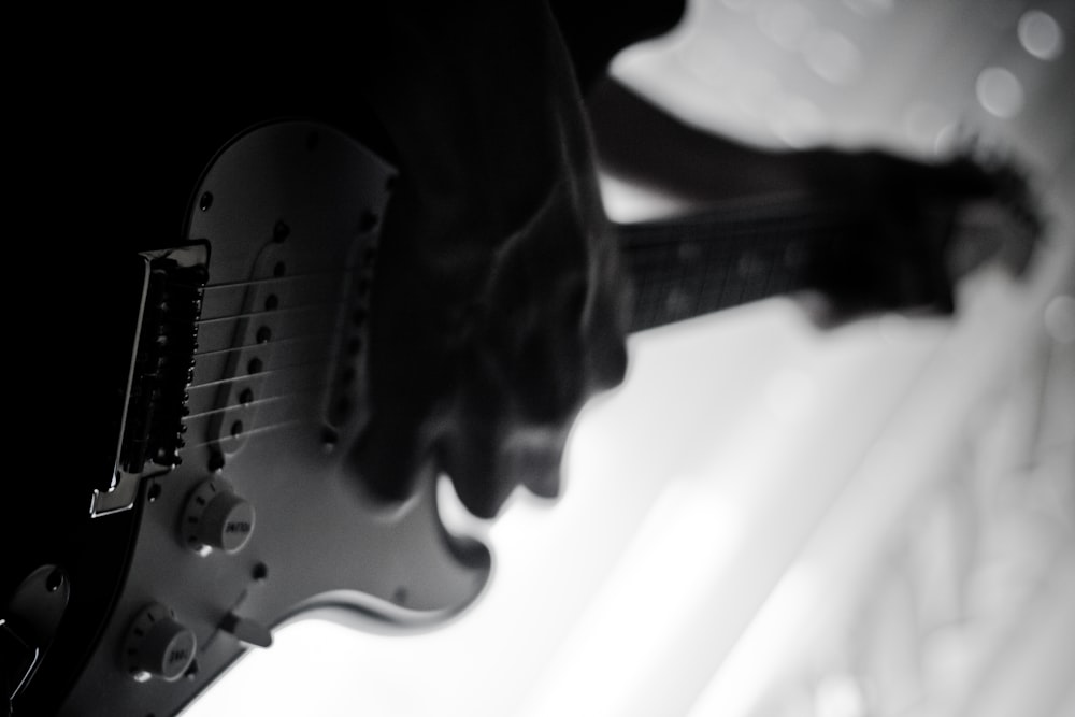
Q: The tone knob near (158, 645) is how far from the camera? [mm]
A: 440 millimetres
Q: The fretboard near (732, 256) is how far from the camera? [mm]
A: 687 millimetres
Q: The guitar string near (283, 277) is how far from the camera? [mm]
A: 477 millimetres
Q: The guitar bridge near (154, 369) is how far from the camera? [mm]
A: 422 millimetres
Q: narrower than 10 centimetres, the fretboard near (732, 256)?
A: yep
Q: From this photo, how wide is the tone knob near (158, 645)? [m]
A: 0.03 metres
